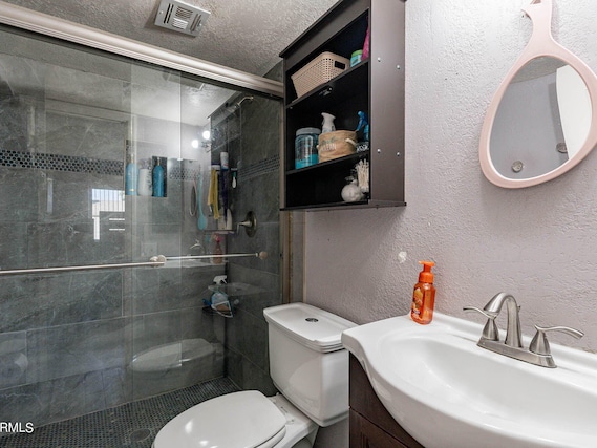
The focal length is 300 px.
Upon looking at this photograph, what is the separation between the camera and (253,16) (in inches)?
54.1

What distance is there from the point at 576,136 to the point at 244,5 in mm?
1287

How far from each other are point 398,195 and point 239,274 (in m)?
1.10

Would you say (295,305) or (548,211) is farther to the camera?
(295,305)

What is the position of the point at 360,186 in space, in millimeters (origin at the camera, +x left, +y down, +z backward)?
(-223, -136, -1102)

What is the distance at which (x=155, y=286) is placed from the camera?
71.8 inches

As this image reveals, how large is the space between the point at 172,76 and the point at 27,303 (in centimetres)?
147

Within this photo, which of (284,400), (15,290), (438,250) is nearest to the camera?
(438,250)

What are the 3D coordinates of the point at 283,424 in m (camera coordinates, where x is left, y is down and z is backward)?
(0.05, 0.72, -1.10)

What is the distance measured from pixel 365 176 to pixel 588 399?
0.77m

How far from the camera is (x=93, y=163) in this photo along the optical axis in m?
1.70

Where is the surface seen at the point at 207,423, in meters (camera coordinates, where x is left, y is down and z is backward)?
(0.33, 0.71, -1.08)

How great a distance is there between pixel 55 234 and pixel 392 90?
183 centimetres

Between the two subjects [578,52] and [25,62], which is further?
[25,62]

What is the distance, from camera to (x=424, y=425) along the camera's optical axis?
1.82ft

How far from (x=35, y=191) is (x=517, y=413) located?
7.24 feet

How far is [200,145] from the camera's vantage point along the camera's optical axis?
1.72m

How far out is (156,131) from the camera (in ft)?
5.48

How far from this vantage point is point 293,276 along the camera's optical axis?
166 centimetres

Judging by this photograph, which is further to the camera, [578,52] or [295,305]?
[295,305]

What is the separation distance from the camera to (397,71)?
1069 millimetres

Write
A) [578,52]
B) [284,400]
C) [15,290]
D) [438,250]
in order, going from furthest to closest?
[15,290]
[284,400]
[438,250]
[578,52]

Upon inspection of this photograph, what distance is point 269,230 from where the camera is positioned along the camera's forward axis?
175 cm
